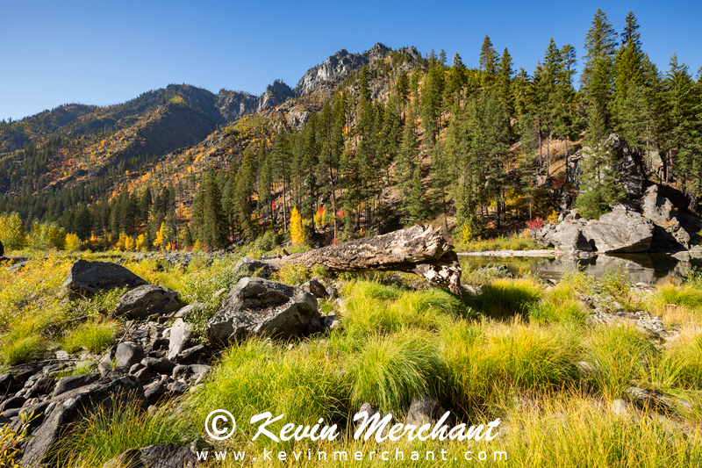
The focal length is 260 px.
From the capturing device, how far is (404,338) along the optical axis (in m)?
3.32

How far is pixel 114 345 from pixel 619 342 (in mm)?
7443

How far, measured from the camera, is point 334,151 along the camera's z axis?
5278 centimetres

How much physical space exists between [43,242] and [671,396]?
61689mm

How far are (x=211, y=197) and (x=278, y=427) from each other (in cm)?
4971

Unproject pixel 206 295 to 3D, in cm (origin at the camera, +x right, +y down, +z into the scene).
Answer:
(-303, 129, 551)

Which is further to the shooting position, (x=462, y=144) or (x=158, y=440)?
(x=462, y=144)

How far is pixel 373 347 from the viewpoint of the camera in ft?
9.91

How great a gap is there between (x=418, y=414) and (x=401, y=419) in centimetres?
18

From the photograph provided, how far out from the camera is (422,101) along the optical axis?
61.9 metres

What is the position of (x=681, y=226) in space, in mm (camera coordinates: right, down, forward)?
(35705, -759, 28328)

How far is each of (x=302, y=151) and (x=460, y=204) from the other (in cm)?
3091

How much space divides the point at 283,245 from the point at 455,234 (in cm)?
2695

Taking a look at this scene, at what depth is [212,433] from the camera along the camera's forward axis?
2318 millimetres

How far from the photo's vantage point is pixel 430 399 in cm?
265

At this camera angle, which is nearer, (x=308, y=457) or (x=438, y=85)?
(x=308, y=457)

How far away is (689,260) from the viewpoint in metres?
21.2

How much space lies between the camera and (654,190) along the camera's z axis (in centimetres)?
3111

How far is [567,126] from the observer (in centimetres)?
4016

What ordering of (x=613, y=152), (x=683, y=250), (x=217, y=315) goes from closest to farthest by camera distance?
(x=217, y=315), (x=683, y=250), (x=613, y=152)

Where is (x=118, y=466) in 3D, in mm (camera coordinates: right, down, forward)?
(-1499, 1496, 1687)

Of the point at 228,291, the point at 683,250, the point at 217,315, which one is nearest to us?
the point at 217,315
